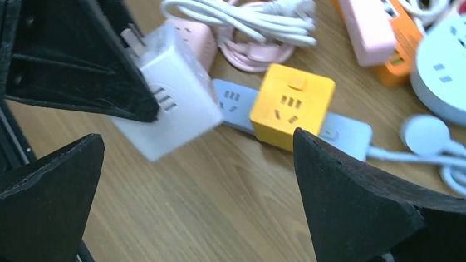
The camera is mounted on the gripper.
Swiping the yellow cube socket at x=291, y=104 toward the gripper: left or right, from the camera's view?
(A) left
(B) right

A

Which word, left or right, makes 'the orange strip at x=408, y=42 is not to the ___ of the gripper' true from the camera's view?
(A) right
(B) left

B

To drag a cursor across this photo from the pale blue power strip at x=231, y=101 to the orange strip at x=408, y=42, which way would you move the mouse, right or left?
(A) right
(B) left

A

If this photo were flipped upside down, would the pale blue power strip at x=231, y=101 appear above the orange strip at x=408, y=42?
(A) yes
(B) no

A

